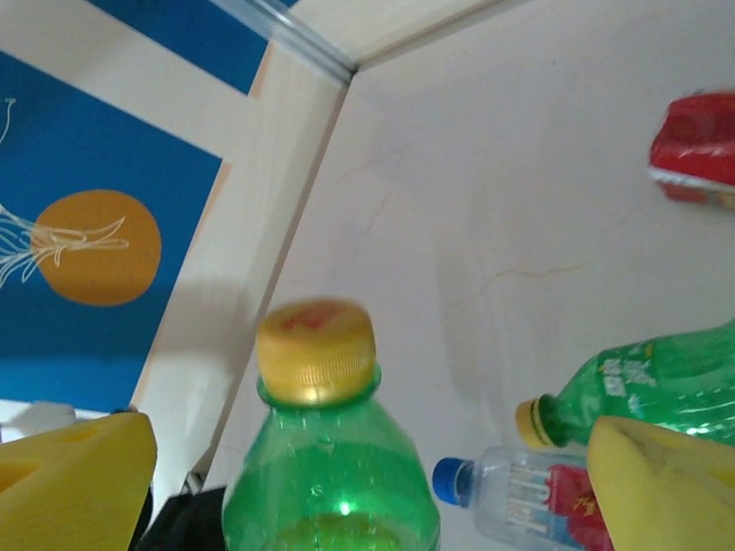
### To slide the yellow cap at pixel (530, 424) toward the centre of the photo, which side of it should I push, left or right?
right

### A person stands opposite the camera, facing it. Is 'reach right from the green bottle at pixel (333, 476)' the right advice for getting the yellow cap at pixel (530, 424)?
no

